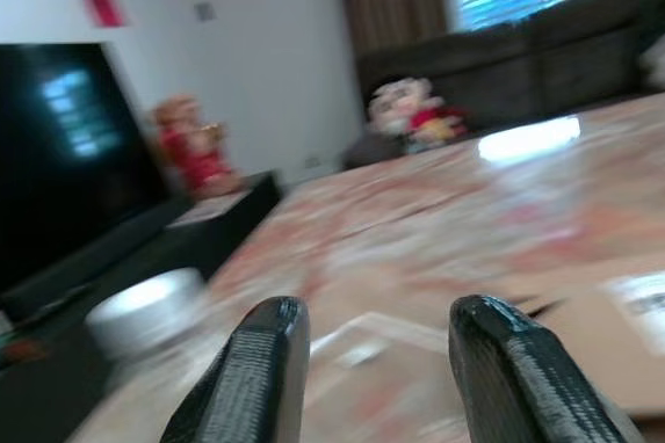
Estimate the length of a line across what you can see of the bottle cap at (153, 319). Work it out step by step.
Real size ≈ 2.4 cm
Edge pixels: (136, 284), (165, 343)
Size in the image = √((165 - 136)² + (343 - 284)²) = 66 px
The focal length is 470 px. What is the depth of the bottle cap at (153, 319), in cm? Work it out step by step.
Depth = focal length · real size / size in the image = 470 · 2.4 / 66 = 17.1 cm
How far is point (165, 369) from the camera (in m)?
0.178
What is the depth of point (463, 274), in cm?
42.0
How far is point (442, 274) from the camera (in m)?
0.431
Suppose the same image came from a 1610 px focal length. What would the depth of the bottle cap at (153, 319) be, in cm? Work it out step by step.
Depth = focal length · real size / size in the image = 1610 · 2.4 / 66 = 58.5 cm
